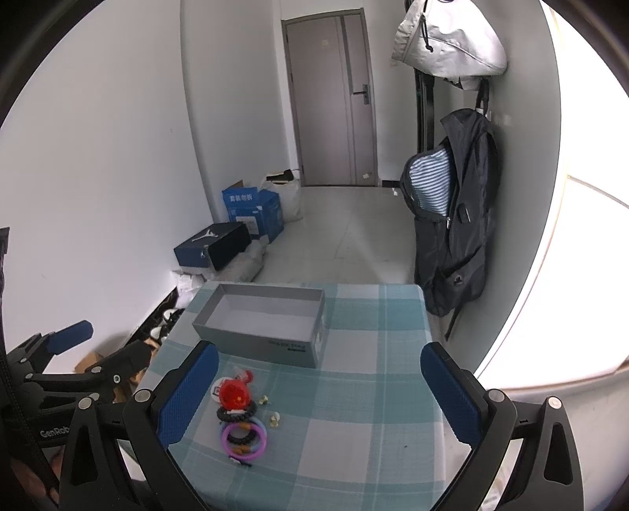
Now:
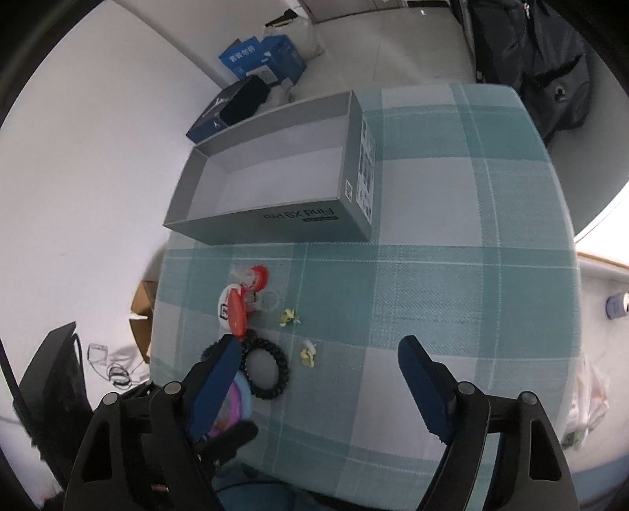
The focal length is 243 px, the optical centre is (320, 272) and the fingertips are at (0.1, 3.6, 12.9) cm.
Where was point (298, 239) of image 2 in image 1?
[275, 361]
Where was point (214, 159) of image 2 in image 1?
[227, 297]
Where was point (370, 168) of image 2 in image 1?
[322, 331]
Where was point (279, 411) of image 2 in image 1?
[248, 455]
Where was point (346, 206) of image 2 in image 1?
[311, 346]
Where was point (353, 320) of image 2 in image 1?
[303, 405]
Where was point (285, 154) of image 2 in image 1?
[274, 311]
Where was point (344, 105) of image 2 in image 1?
[318, 296]
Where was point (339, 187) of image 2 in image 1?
[310, 336]
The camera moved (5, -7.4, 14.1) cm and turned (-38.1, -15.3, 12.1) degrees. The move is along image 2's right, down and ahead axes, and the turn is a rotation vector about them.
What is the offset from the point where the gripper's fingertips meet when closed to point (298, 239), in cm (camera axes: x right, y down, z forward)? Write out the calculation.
Same point in image 1: (275, 361)
Lens distortion: small
Without the rotation = (275, 361) rotated by (38.1, 15.3, -12.1) degrees = (344, 194)
Parallax in x = 344 - 298 = 46 px
Pixels from centre = 344 - 320 = 24 px
Depth = (focal length × move right - pixels from centre × move ahead) / parallax = (243 × 5 - 24 × 14.1) / 46 = (1215 - 338.4) / 46 = 876.6 / 46 = 19.1 cm
Right of the camera = (x - centre x) × depth / focal length = (298 - 320) × 19.1 / 243 = -1.7 cm
Down from the camera = (y - centre y) × depth / focal length = (239 - 272) × 19.1 / 243 = -2.6 cm
Offset = (right, down, depth) - fingertips = (-1.7, -2.6, 19.1) - (0.1, 3.6, 12.9) = (-1.8, -6.2, 6.2) cm
Is that point where the fingertips would close? no
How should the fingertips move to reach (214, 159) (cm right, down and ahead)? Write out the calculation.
Same point in image 1: (227, 297)
Lens distortion: too large to triangulate
Estimated depth ≈ 23.4 cm
Right of the camera ≈ -12.1 cm
Down from the camera ≈ -12.8 cm
Offset = (right, down, depth) - fingertips = (-12.1, -12.8, 23.4) - (0.1, 3.6, 12.9) = (-12.2, -16.4, 10.5) cm
Is that point where the fingertips would close? no
